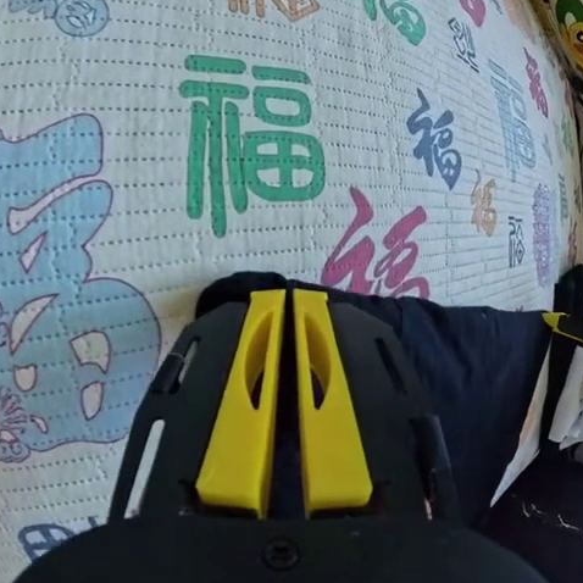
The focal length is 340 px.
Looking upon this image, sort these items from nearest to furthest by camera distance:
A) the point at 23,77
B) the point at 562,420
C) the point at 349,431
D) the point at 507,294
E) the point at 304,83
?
the point at 349,431 < the point at 23,77 < the point at 304,83 < the point at 507,294 < the point at 562,420

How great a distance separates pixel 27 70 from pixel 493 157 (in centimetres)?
39.7

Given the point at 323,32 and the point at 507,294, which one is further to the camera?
the point at 507,294

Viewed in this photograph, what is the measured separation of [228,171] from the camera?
0.168 meters

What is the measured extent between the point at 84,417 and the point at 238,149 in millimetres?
154

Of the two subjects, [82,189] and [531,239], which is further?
[531,239]

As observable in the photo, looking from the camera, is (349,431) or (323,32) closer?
(349,431)

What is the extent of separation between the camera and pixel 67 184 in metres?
0.128

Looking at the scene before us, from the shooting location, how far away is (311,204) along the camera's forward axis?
0.195 m

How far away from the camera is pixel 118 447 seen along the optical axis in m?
0.148

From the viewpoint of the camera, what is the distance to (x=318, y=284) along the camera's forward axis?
0.196m

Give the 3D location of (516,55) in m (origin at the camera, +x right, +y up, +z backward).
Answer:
(0.341, 0.355, -0.376)

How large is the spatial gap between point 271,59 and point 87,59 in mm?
102

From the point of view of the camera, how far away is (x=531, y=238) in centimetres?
38.5

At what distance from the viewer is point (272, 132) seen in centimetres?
17.8

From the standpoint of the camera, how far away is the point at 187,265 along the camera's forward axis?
0.161m

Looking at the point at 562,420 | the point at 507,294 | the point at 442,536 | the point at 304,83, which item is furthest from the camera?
the point at 562,420

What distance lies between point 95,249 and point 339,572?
14.8cm

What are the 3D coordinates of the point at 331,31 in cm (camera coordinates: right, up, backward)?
(2.7, 17.4, -19.0)

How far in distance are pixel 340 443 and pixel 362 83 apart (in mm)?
224

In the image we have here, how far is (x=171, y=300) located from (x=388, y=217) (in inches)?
5.98

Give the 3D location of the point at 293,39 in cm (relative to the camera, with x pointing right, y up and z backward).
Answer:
(0.1, 15.4, -17.7)

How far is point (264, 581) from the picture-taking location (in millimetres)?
43
